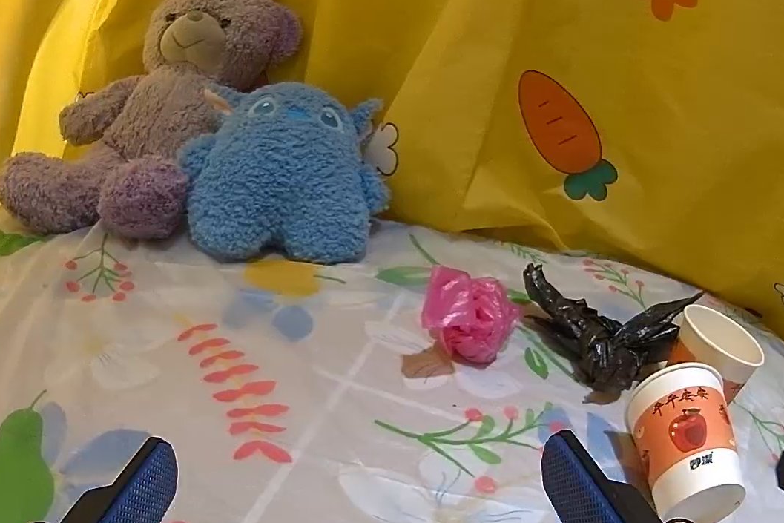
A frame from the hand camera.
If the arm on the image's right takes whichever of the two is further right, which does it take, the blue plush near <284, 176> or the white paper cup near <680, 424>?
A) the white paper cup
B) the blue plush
A
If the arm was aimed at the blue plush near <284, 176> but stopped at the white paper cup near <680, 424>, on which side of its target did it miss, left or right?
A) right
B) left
A
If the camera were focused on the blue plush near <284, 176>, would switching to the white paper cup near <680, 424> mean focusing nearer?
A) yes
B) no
A
